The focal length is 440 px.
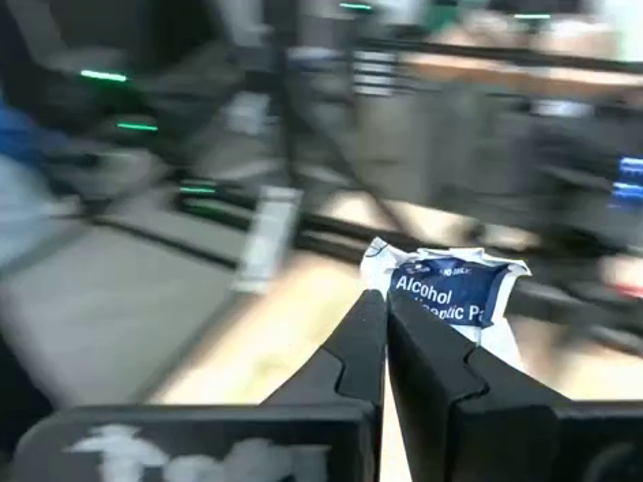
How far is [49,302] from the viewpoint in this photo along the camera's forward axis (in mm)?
1929

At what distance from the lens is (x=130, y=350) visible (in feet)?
5.525

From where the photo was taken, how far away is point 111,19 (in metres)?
2.674

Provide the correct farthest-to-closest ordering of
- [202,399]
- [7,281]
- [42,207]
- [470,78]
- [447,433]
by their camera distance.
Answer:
1. [42,207]
2. [7,281]
3. [470,78]
4. [202,399]
5. [447,433]

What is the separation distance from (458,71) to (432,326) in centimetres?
164.2

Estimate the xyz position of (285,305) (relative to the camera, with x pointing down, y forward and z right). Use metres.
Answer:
(0.088, 0.611, -0.048)

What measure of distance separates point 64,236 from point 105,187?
49.5 centimetres

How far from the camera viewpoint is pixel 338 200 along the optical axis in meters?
0.782

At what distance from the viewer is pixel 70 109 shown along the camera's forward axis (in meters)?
2.614

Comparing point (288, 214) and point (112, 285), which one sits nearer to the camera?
point (288, 214)

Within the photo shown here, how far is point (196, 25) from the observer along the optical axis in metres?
2.727

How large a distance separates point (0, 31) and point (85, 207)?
0.906 m

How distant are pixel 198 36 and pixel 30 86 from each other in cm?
95.3

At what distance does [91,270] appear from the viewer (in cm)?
208.7

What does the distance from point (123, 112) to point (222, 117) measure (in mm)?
626

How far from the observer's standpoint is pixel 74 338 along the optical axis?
175.8 cm

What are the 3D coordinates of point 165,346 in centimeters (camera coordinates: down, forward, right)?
(39.2, 169.0, -57.5)

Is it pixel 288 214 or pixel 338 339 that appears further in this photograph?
pixel 288 214

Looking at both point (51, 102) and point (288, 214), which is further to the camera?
point (51, 102)

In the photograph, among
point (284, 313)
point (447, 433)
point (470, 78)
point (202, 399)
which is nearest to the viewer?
point (447, 433)

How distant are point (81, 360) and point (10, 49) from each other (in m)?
1.620

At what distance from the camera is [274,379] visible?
51.5cm

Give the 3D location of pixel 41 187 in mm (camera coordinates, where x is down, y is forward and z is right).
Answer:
(-291, 2491, -1506)
